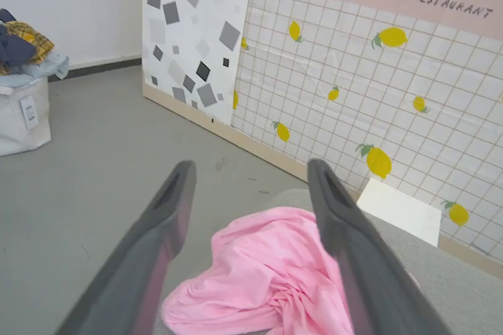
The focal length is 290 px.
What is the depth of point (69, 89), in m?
1.531
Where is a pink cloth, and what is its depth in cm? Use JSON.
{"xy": [269, 286], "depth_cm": 29.6}
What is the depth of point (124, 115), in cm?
137.2
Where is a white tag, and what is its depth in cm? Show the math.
Pixel: (27, 103)
Opposite edges: (25, 98), (34, 127)
Size in pixels = √((34 - 25)² + (127 - 98)²) = 30 px
Actual size ≈ 10.5 cm
Depth = focal length · actual size / size in pixels = 290 · 10.5 / 30 = 101.5 cm
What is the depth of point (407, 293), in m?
0.060
